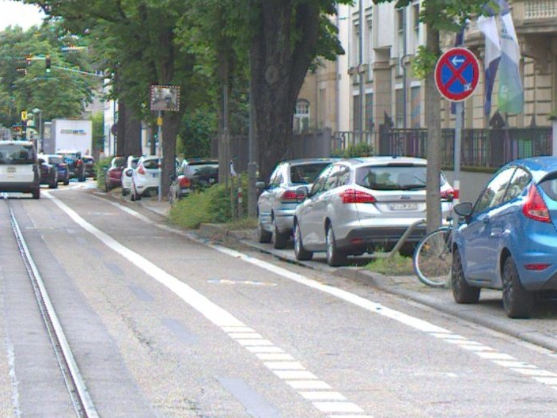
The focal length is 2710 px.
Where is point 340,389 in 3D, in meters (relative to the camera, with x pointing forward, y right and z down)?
(17.39, 0.39, 1.14)

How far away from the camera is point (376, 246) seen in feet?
120

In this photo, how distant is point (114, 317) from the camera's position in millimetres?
23939

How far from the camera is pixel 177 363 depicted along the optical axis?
1900 centimetres

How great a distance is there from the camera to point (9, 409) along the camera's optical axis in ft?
50.8

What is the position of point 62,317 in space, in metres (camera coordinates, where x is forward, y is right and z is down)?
(24.23, -1.93, 0.97)

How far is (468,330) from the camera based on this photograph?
2339 centimetres

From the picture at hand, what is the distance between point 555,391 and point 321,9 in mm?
35047

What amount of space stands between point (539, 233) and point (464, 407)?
8.24 metres

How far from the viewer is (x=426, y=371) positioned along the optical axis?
18.8 meters

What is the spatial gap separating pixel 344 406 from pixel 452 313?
33.4 feet

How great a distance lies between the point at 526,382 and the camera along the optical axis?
18330 mm

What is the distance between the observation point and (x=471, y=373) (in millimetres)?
18870

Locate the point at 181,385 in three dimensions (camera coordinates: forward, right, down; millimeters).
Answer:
(17348, -620, 1121)

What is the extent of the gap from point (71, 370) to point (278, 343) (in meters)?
2.98

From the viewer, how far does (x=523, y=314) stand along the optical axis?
1005 inches
